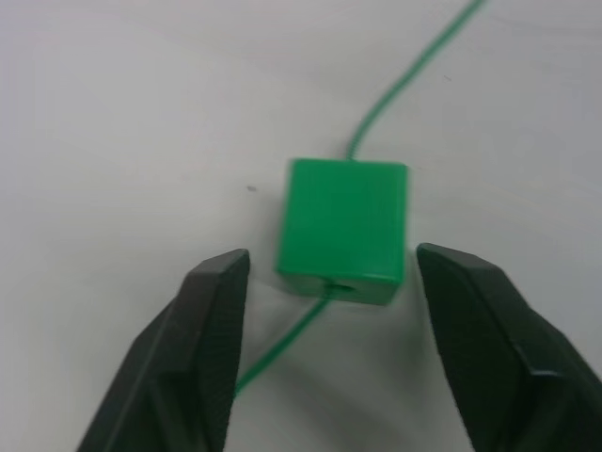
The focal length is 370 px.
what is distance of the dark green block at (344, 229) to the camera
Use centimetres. Roughly 8.5 centimetres.
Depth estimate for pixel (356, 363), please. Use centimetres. Roughly 9.5 centimetres.
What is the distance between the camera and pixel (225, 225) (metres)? Roughly 0.114 metres.
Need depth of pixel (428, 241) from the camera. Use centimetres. Roughly 10.1 centimetres.
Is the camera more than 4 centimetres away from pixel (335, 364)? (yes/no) Yes.
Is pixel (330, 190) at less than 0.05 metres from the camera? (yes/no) No.
